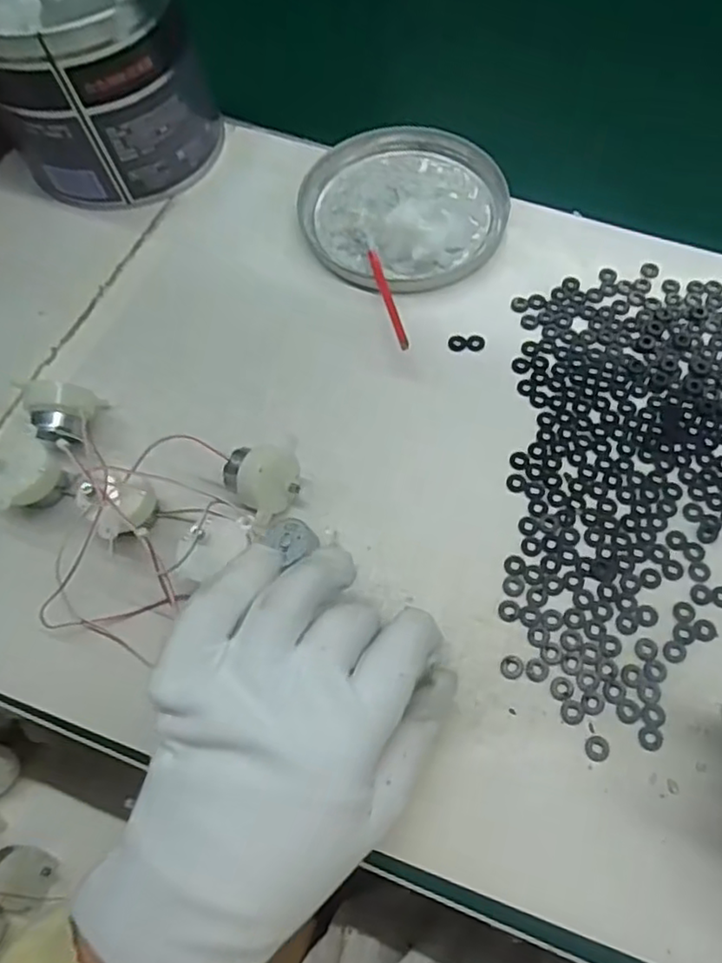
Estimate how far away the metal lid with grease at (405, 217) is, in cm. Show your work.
Endpoints: (297, 209), (510, 209)
True size: about 13.6 cm
Size in the image = 510 - 297 = 213 px
Focal length: about 630 px
Depth = focal length * true size / size in the image = 630 * 13.6 / 213 = 40.2 cm
